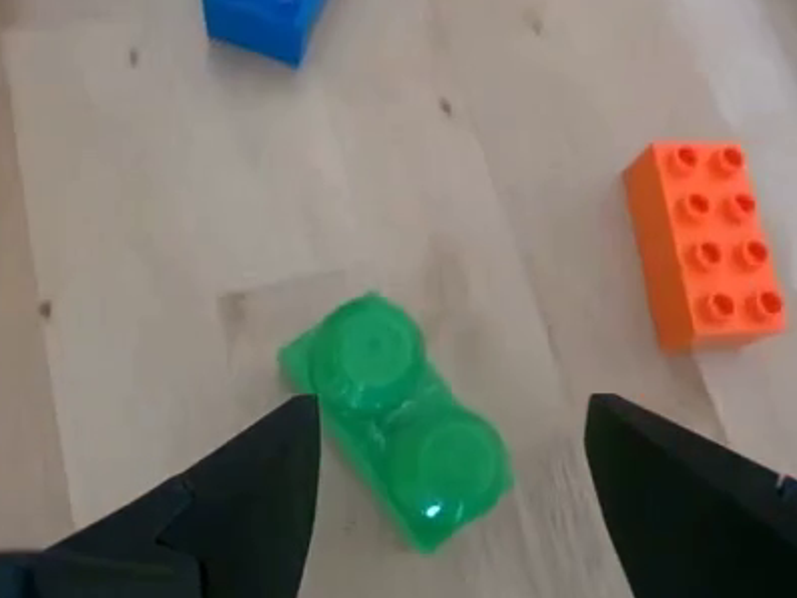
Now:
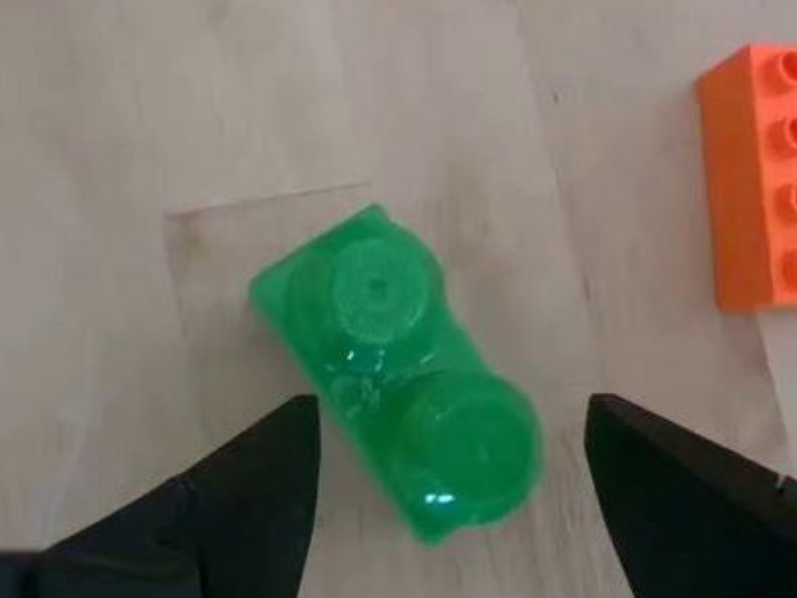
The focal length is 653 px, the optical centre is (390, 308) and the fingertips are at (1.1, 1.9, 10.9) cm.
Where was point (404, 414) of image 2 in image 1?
[400, 444]
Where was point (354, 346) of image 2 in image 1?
[359, 393]
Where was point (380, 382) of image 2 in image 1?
[382, 424]
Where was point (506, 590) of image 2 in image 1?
[506, 594]
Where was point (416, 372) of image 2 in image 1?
[407, 412]
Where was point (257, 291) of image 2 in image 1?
[288, 354]
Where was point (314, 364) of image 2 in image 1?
[332, 411]
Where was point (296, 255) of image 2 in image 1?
[316, 325]
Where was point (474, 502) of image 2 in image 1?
[457, 512]
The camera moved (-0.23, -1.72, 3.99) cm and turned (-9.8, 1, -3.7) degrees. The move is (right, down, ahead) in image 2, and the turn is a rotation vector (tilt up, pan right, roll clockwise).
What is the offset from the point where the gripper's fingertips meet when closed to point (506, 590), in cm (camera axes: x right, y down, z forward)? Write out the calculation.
Match in image 1: (506, 594)
Lens distortion: small
Corrected for the turn = (506, 594) rotated by (9.8, -1, 3.7) degrees = (474, 474)
Shift in y = 474 - 590 = -116 px
Pixels from centre = 474 - 308 = 166 px
Depth = (focal length * move down - pixels from centre * move ahead) / shift = (653 * (-1.72) - 166 * 3.99) / (-116) = (-1123.16 - 662.34) / (-116) = -1785.5 / (-116) = 15.4 cm
Right of the camera = (x - centre x) * depth / focal length = (506 - 390) * 15.4 / 653 = 2.7 cm
Down from the camera = (y - centre y) * depth / focal length = (590 - 308) * 15.4 / 653 = 6.7 cm
Offset = (right, down, depth) - fingertips = (2.7, 6.7, 15.4) - (1.1, 1.9, 10.9) = (1.6, 4.8, 4.5) cm
Is that point where the fingertips would close? no
